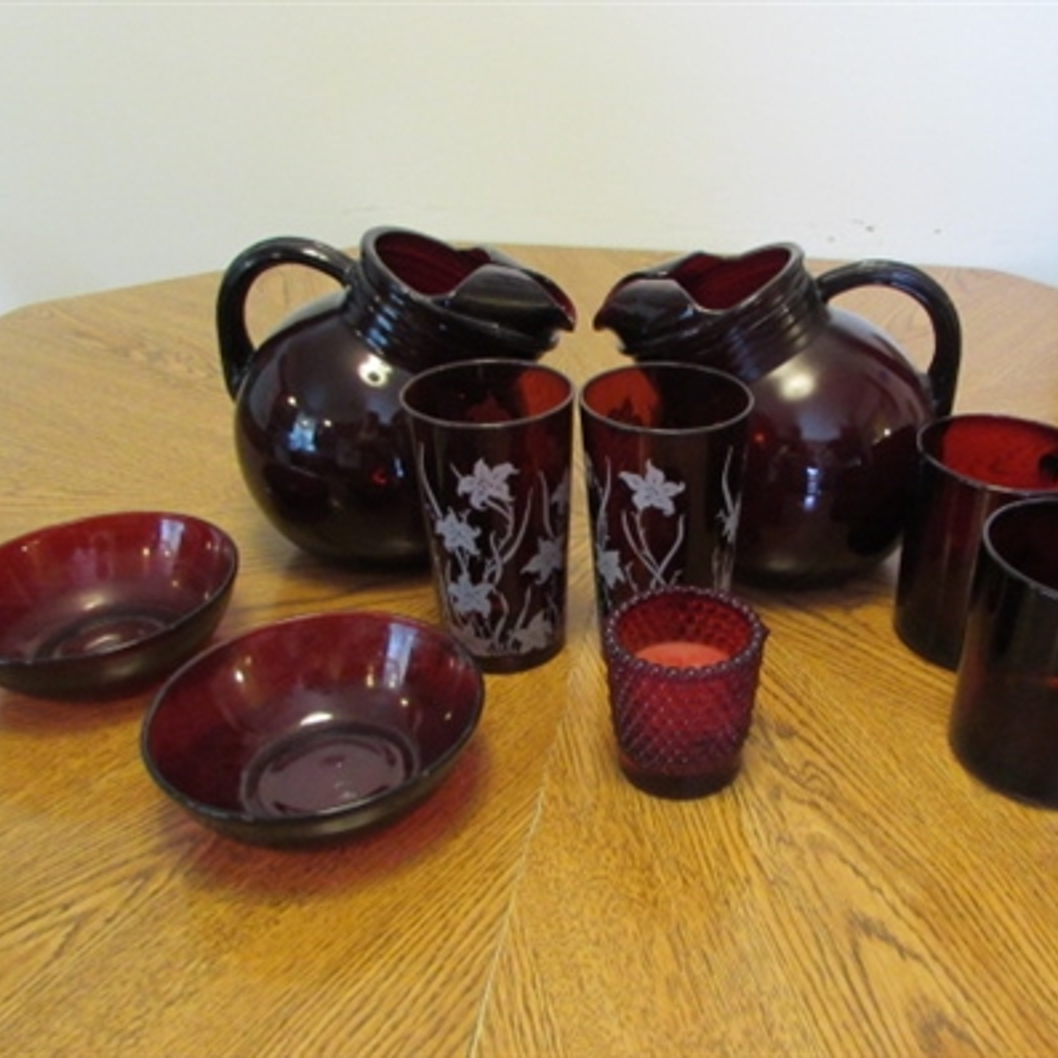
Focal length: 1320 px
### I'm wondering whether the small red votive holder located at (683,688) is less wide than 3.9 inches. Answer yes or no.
yes

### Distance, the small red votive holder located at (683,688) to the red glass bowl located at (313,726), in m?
about 0.154 metres

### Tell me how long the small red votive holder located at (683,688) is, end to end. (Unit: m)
about 0.081 metres

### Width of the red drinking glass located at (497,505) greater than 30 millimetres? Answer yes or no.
yes

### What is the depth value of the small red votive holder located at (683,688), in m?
about 0.487 metres

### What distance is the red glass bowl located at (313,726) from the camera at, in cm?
about 52.5 centimetres

